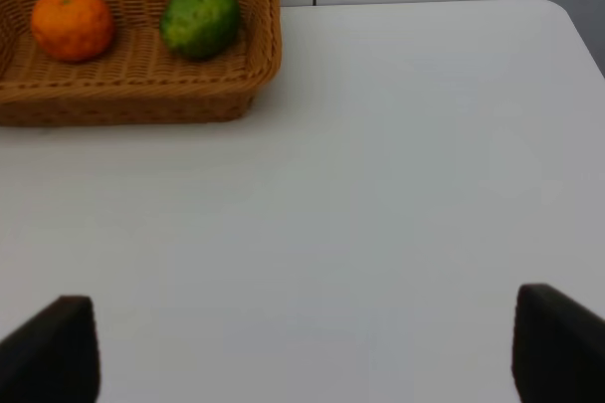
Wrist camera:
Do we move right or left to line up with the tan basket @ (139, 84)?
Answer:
left
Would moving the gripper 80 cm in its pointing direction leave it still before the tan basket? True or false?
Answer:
false
